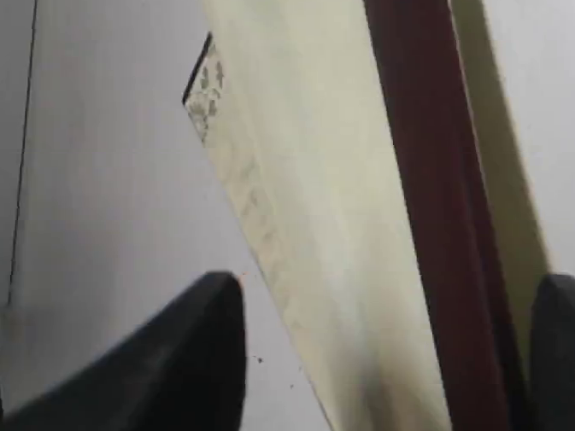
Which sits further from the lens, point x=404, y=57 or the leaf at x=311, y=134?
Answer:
The leaf at x=311, y=134
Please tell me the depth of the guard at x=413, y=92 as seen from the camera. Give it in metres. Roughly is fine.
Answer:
0.14 metres
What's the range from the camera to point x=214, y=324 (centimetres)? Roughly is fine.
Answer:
11 centimetres
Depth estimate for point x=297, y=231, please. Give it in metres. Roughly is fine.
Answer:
0.19 metres
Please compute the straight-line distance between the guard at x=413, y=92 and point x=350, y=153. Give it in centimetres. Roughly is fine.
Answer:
4 centimetres
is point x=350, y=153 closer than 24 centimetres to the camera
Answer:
Yep
